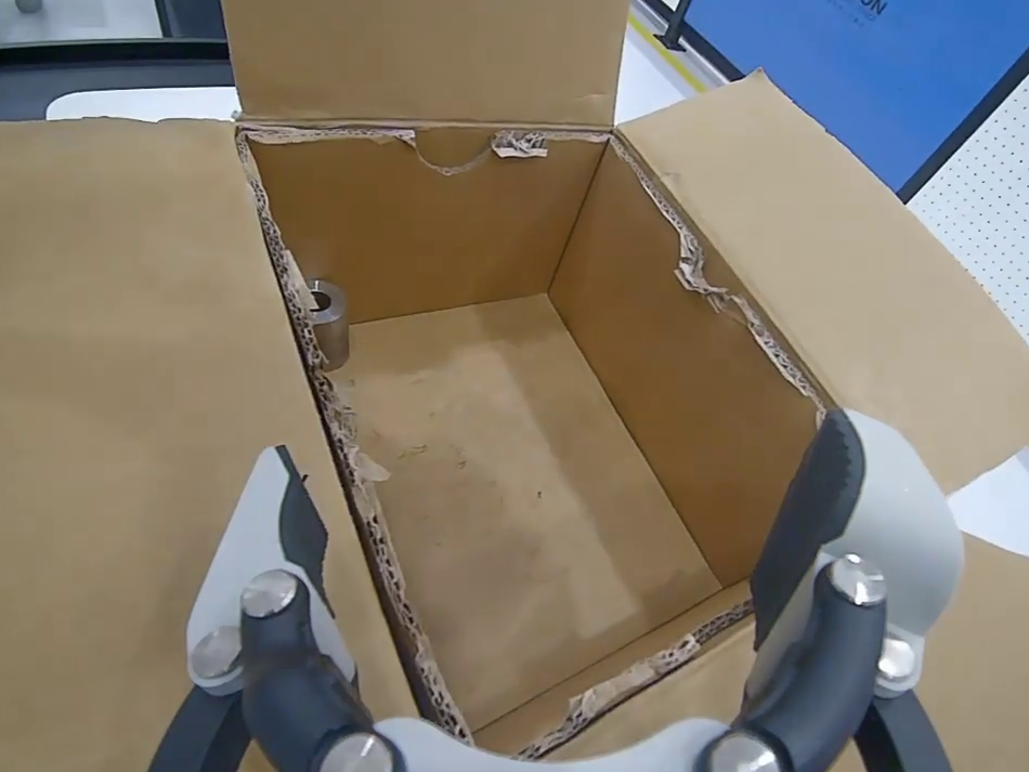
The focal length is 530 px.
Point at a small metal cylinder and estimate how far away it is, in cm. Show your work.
Position in the image: (337, 312)
Opposite edges: (327, 282), (333, 369)
Size in the image = √((333 − 327)² + (369 − 282)²) = 87 px
True size ≈ 6.0 cm
Distance from the camera = focal length × true size / size in the image = 530 × 6.0 / 87 = 36.6 cm
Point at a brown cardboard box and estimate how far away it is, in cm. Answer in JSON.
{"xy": [602, 336], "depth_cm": 42.4}
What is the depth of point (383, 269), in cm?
36.6
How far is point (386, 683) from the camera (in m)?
0.15
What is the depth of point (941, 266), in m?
0.33
